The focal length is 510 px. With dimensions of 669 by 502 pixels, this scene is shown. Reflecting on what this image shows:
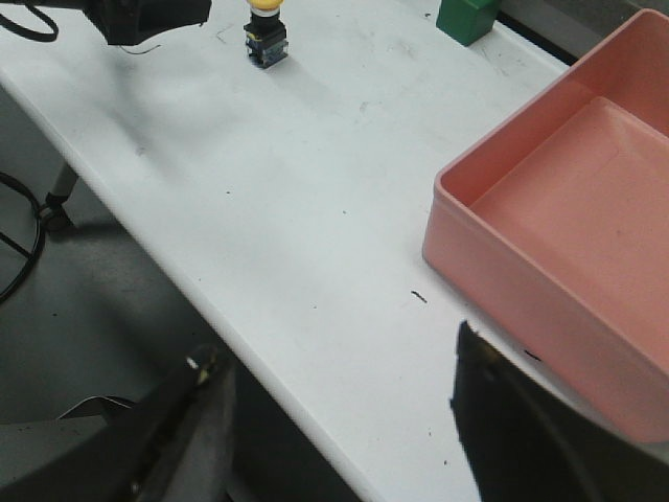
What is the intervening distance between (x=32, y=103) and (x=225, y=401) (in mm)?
501

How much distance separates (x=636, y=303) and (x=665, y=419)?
4.97 inches

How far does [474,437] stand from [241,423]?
1006 mm

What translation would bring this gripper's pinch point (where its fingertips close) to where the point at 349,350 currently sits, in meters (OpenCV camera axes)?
(0.011, 0.054, 0.281)

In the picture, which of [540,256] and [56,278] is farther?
[56,278]

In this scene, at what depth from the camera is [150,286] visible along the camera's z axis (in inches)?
45.56

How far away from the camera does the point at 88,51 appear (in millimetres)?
540

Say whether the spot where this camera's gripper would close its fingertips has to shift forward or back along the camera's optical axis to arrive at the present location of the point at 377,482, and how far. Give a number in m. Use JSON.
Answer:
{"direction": "forward", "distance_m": 0.235}

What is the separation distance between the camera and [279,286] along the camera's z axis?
421 mm

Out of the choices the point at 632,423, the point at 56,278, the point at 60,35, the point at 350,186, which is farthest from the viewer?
the point at 56,278

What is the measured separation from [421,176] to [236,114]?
0.19m

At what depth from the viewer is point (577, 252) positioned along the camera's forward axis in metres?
0.45

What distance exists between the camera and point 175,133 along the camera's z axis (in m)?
0.49

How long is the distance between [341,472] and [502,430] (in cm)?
30.2

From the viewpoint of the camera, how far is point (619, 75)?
520 millimetres

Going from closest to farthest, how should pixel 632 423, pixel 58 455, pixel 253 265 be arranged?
pixel 632 423, pixel 253 265, pixel 58 455

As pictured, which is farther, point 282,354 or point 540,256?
point 540,256

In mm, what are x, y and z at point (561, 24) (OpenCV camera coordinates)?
(250, -232, 563)

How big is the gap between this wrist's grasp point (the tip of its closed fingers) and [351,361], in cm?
28.4

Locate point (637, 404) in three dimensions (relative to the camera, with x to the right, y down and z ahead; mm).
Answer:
(200, 108, 340)

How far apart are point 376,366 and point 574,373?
5.62 inches

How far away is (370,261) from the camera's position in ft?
1.44

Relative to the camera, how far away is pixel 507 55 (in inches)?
22.93

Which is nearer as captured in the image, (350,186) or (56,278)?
(350,186)

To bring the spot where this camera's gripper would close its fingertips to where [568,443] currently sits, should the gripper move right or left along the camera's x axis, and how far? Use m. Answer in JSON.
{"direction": "right", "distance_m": 0.030}

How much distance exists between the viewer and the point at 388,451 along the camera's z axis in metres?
0.36

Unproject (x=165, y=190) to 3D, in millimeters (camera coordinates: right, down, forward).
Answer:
(-148, -43, 460)
